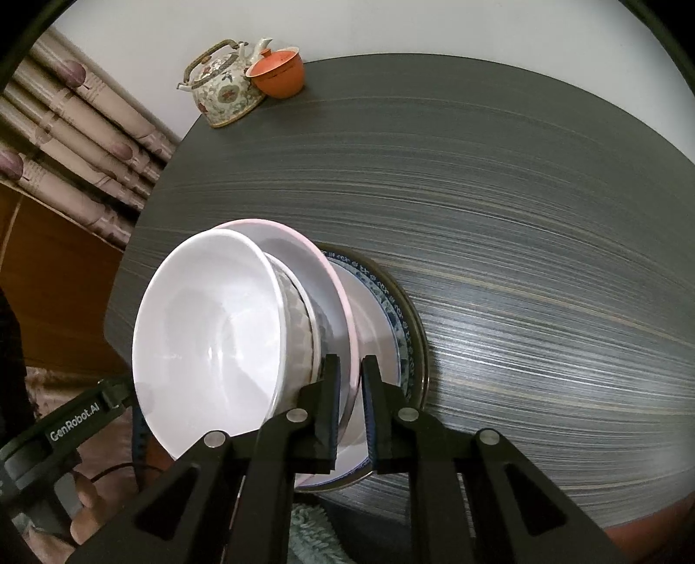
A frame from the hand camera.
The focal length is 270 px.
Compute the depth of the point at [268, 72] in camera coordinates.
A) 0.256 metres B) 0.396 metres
A)
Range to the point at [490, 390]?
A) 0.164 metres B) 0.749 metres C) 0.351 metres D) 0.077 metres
A)
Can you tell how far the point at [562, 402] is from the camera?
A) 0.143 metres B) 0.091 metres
A)
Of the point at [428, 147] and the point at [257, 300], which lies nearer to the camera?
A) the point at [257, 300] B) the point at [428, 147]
A)
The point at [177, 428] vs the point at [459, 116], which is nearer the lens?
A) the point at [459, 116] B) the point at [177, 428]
B)
